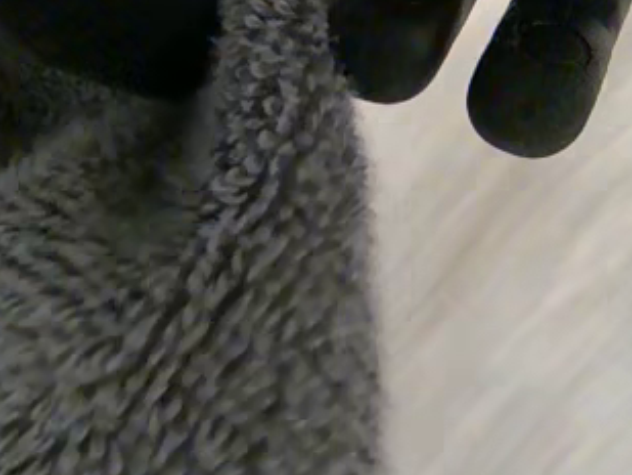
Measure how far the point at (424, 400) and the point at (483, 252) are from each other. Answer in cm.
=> 12 centimetres
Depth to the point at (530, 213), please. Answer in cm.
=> 61 centimetres
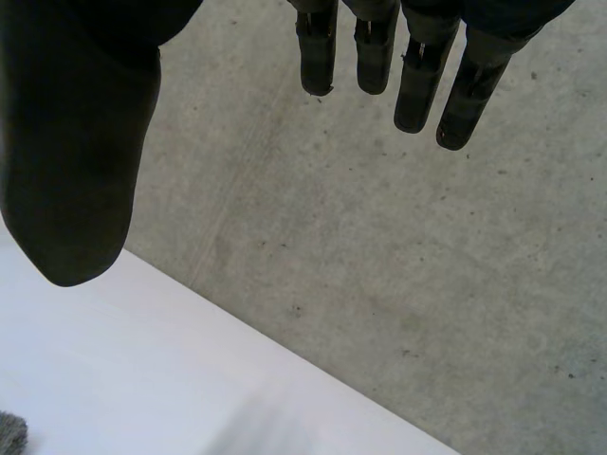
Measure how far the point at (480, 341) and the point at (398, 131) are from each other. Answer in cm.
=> 37 centimetres
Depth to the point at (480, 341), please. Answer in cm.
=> 61 centimetres
